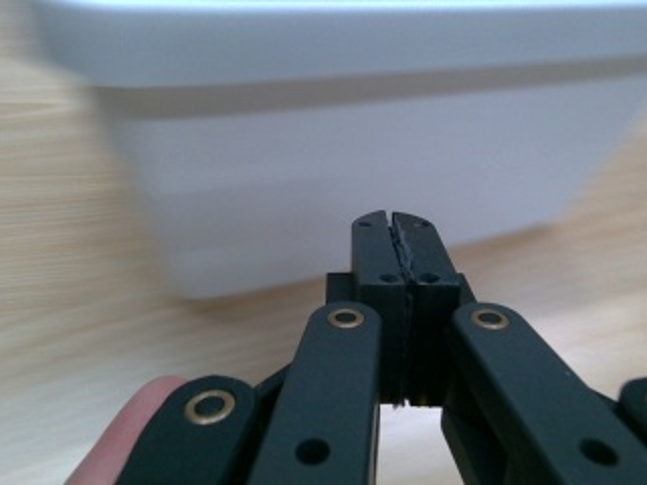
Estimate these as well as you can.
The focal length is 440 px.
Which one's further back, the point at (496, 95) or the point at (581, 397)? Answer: The point at (496, 95)
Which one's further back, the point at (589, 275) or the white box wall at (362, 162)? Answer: The point at (589, 275)
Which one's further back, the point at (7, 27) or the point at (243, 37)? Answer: The point at (7, 27)
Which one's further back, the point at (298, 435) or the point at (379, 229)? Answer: The point at (379, 229)
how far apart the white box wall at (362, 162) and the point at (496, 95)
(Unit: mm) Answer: Approximately 51mm
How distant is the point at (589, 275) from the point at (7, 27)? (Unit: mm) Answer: Approximately 420mm
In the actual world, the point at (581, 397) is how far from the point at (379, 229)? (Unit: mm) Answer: Approximately 56mm
